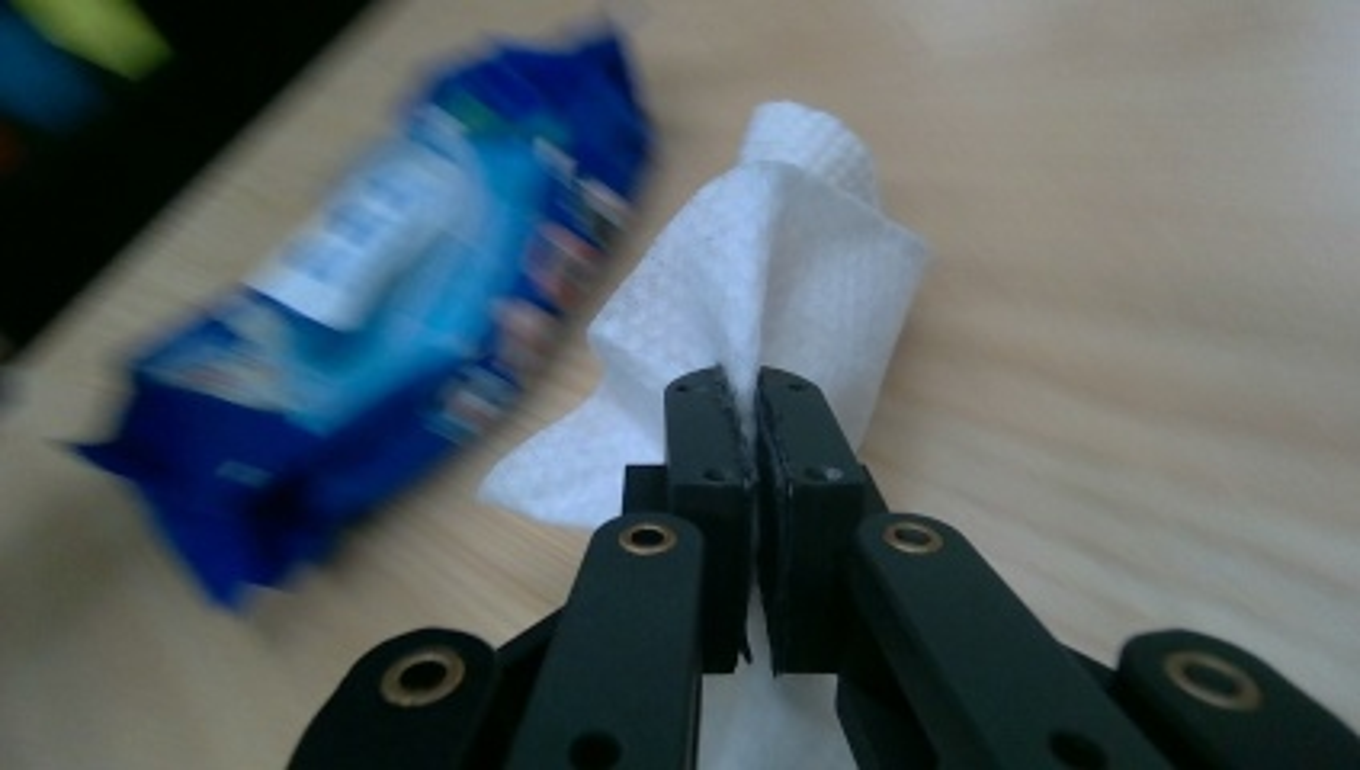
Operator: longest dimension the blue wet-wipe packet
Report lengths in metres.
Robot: 0.18
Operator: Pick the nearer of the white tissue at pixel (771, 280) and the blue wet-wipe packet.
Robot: white tissue
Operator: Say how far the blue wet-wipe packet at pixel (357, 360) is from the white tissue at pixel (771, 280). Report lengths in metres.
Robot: 0.14
